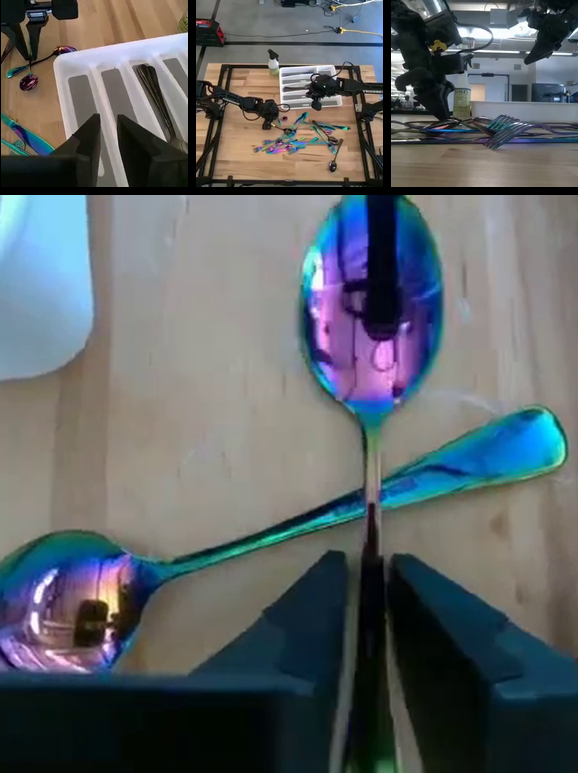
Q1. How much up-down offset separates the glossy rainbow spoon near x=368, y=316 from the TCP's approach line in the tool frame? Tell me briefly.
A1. Roughly 5.2 cm up.

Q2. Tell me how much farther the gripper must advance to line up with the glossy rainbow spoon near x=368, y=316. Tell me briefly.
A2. 2.1 cm or so.

